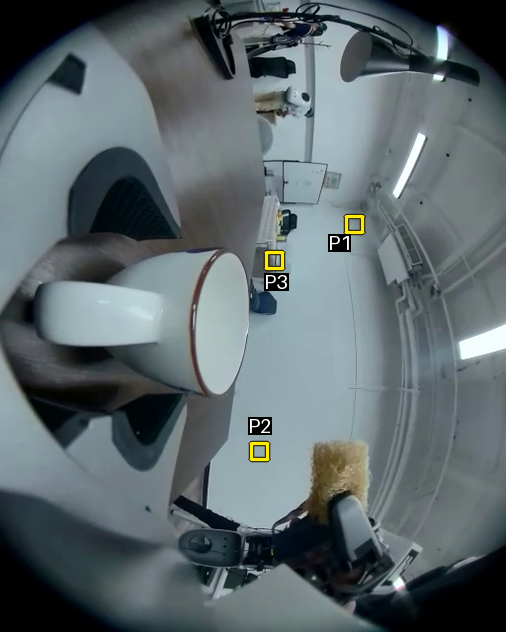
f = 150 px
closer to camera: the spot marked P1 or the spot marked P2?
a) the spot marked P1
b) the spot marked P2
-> b
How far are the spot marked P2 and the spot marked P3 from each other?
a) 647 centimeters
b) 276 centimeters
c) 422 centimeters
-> b
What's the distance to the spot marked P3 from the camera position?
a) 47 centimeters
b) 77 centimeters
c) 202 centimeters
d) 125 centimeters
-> c
